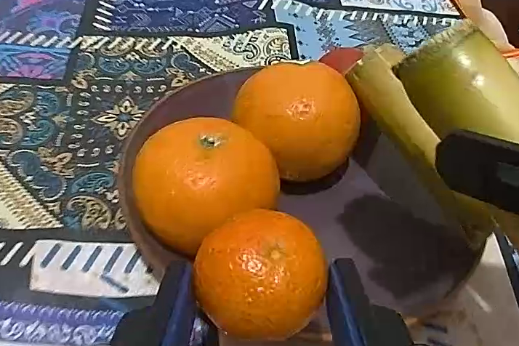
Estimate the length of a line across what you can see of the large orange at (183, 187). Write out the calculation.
Real size: about 5.8 cm
Opposite edges: (140, 213), (259, 142)
Size in pixels = sqrt((259 - 140)^2 + (213 - 142)^2) = 139 px
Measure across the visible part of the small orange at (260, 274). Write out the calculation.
Real size: about 3.4 cm
Opposite edges: (194, 274), (326, 274)
Size in pixels = 326 - 194 = 132 px
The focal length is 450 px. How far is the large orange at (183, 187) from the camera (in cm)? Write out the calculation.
Distance = focal length * real size / size in pixels = 450 * 5.8 / 139 = 18.8 cm
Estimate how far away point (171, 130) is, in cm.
18.6
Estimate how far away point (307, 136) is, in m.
0.208
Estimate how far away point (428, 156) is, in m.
0.192
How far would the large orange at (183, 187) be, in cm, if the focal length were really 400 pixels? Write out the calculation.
Distance = focal length * real size / size in pixels = 400 * 5.8 / 139 = 16.7 cm
